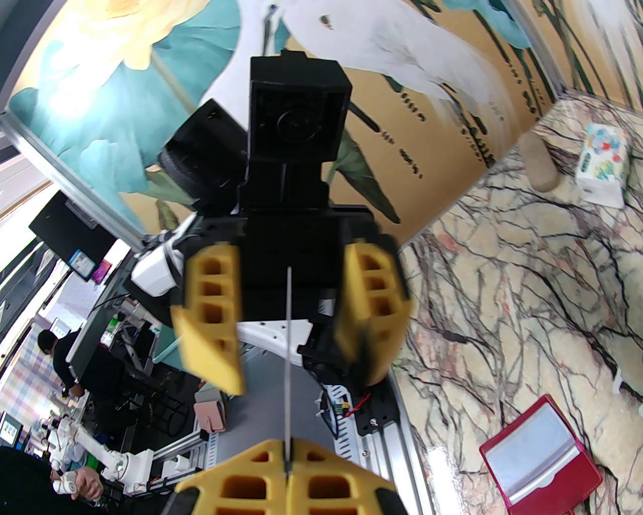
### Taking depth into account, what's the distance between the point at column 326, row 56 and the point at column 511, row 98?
The direct distance between the point at column 326, row 56 and the point at column 511, row 98 works out to 43.9 centimeters.

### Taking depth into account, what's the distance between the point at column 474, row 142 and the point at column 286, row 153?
The direct distance between the point at column 474, row 142 and the point at column 286, row 153 works out to 65.6 centimeters.

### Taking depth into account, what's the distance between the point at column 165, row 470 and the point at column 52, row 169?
The direct distance between the point at column 165, row 470 and the point at column 52, row 169 works out to 83.8 centimeters.

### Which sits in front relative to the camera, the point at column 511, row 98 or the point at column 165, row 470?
For the point at column 511, row 98 versus the point at column 165, row 470, closer to the camera is the point at column 511, row 98.

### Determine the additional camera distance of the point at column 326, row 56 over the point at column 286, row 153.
Taking the point at column 286, row 153 as the reference, the point at column 326, row 56 is farther away by 38.3 centimeters.

